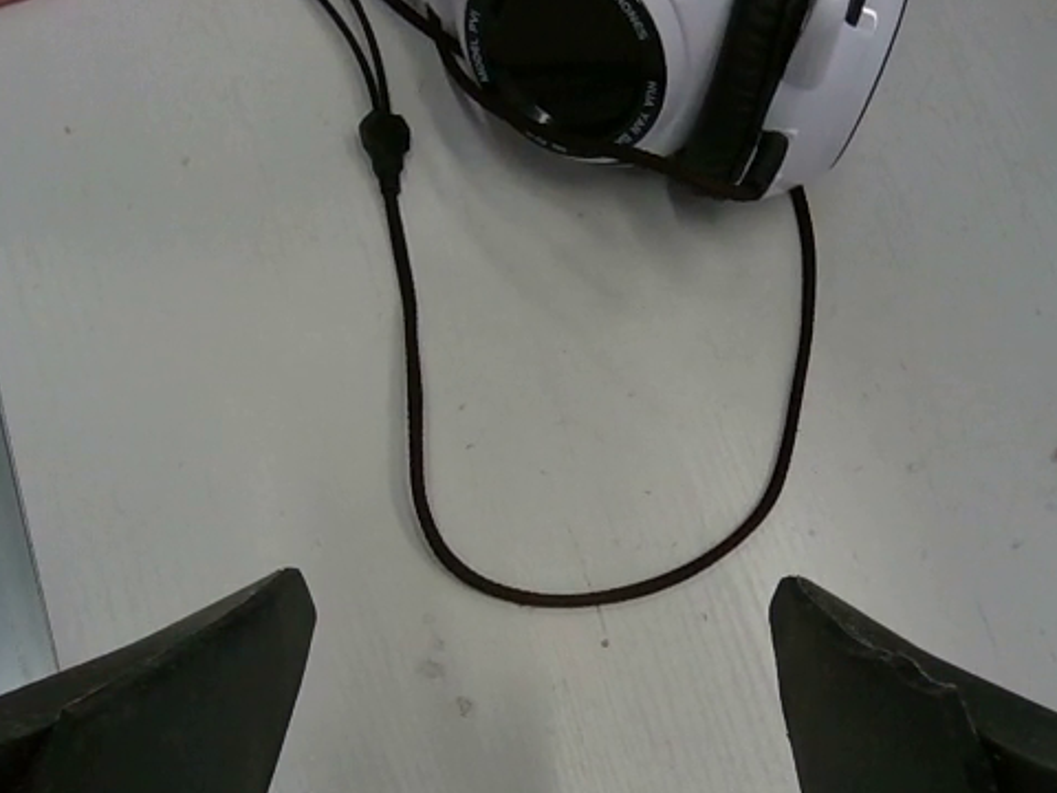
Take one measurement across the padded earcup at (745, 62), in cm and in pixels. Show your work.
True size ≈ 1.8 cm
Edges: (719, 53), (777, 74)
Size in the image = √((777 − 719)² + (74 − 53)²) = 62 px
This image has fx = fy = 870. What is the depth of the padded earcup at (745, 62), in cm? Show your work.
Distance from the camera = focal length × true size ÷ size in the image = 870 × 1.8 ÷ 62 = 25.3 cm
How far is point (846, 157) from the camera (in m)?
0.34
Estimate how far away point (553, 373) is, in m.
0.29
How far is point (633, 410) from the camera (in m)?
0.29
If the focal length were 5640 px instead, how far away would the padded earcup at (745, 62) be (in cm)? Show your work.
Distance from the camera = focal length × true size ÷ size in the image = 5640 × 1.8 ÷ 62 = 163.7 cm
